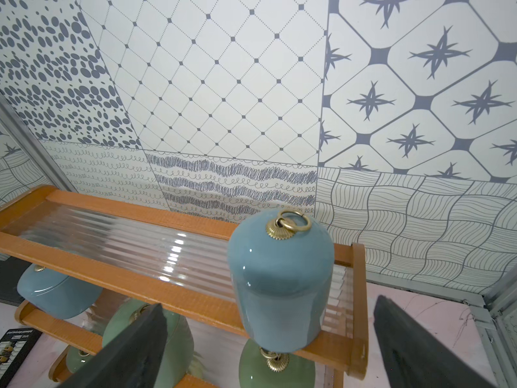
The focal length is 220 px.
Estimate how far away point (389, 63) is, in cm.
29.0
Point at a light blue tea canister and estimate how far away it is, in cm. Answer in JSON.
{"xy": [281, 245], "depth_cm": 13.7}
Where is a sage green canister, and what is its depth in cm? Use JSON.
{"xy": [177, 357], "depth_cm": 25.3}
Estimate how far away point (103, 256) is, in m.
0.257
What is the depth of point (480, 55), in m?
0.262
